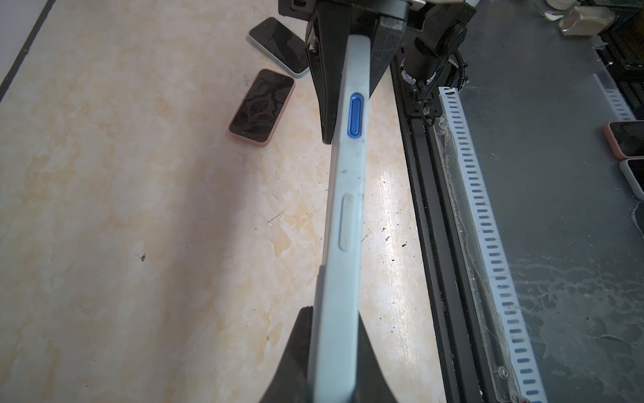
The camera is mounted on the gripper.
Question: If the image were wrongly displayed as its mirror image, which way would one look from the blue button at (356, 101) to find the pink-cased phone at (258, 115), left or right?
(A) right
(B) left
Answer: (A) right

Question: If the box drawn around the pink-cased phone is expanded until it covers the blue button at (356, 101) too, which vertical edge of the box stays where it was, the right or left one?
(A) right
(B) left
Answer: (B) left

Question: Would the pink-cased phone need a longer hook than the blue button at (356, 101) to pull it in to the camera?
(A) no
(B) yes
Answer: (B) yes

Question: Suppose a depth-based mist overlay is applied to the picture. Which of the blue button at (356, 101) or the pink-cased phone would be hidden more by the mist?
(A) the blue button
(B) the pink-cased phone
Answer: (B) the pink-cased phone

